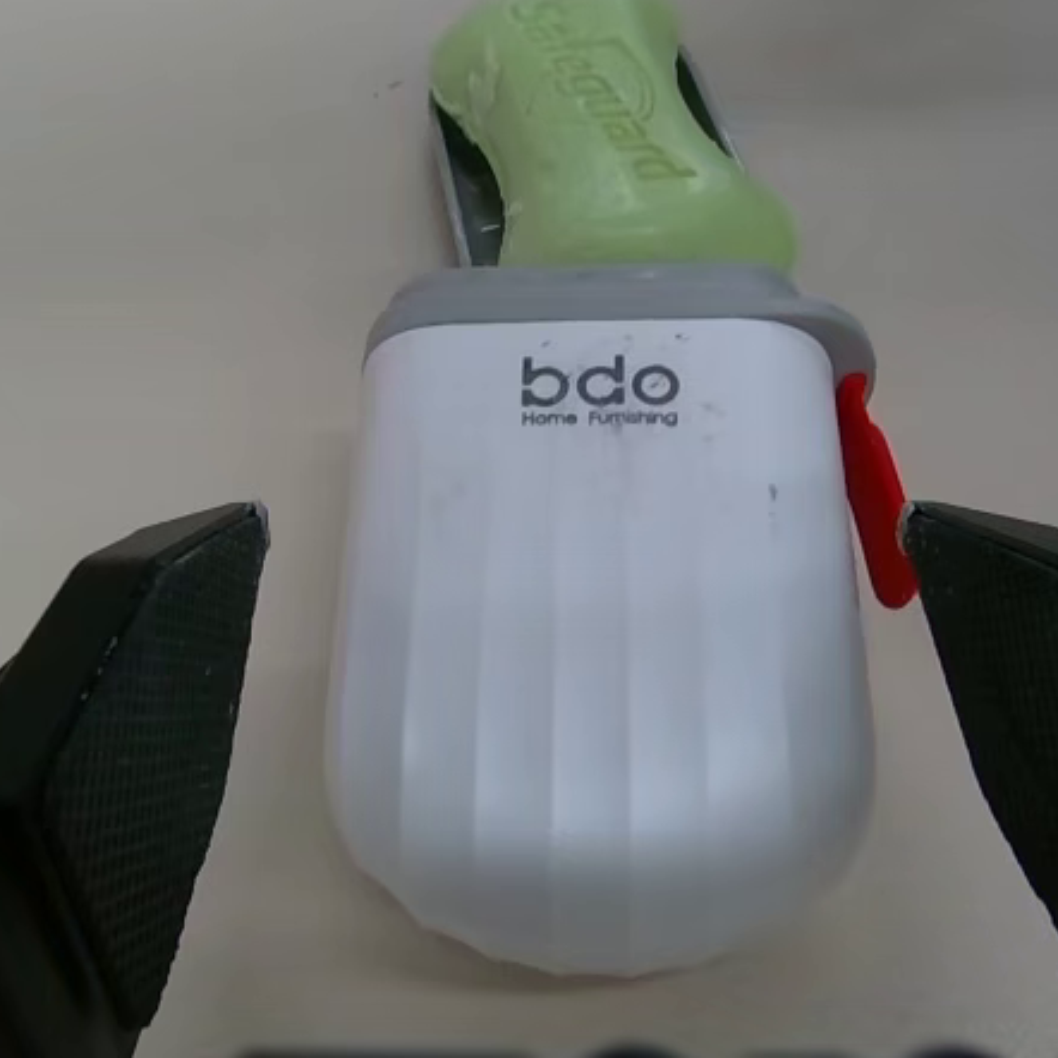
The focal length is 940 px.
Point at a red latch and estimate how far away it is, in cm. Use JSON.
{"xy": [874, 489], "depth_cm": 12.3}
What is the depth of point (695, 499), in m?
0.106
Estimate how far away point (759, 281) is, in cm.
12.1
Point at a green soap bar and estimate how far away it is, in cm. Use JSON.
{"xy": [556, 75], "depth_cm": 15.8}
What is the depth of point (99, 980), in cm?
6.4
